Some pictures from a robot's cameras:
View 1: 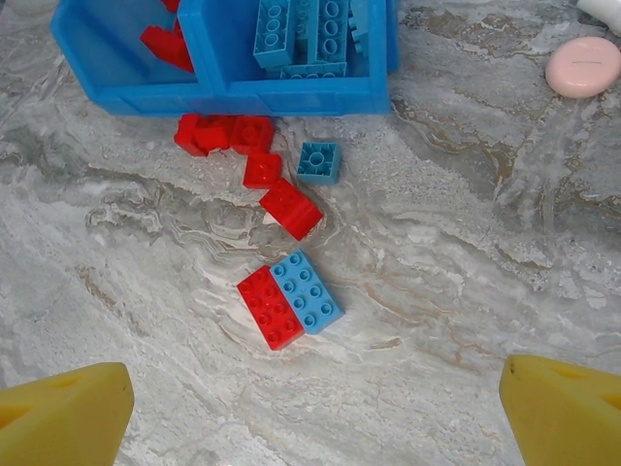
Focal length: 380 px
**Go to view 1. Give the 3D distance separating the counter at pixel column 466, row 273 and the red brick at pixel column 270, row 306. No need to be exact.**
156 mm

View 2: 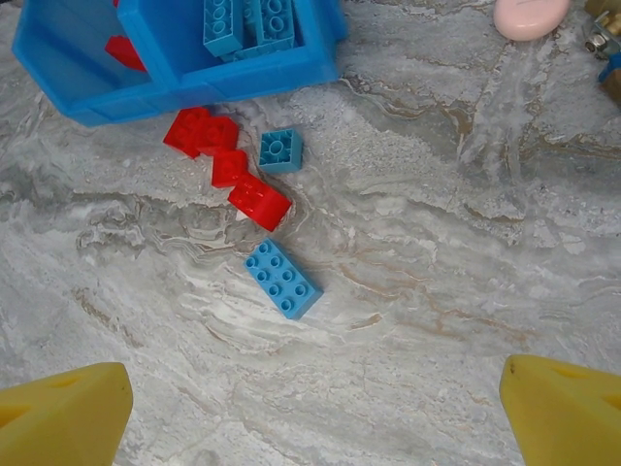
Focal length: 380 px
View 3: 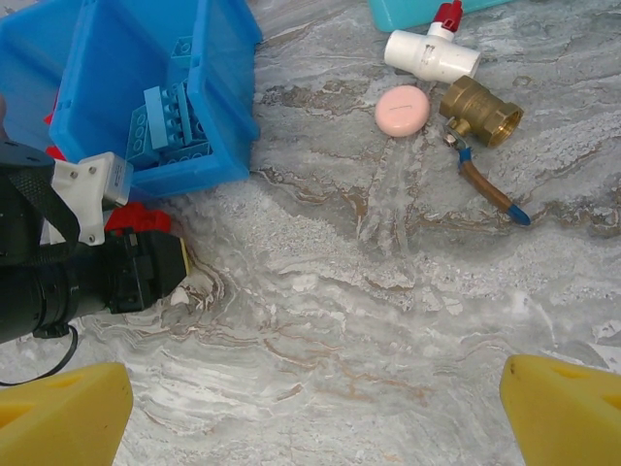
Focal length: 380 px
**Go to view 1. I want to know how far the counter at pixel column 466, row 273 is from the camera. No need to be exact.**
290 mm

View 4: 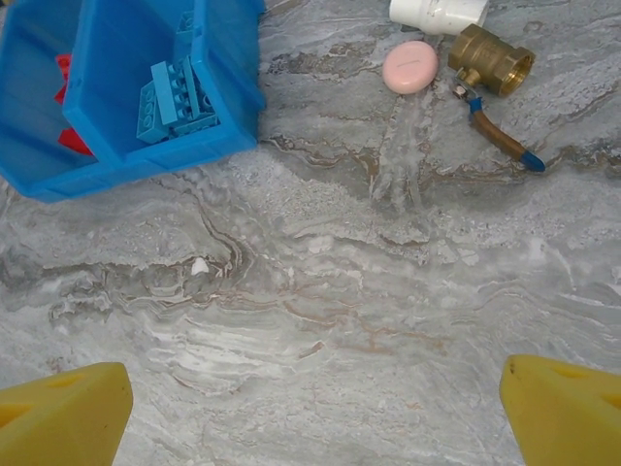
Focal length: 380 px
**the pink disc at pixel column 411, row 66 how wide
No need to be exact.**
48 mm

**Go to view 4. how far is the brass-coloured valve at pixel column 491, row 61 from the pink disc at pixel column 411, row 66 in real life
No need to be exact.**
67 mm

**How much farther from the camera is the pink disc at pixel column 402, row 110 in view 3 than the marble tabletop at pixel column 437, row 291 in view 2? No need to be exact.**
66 mm

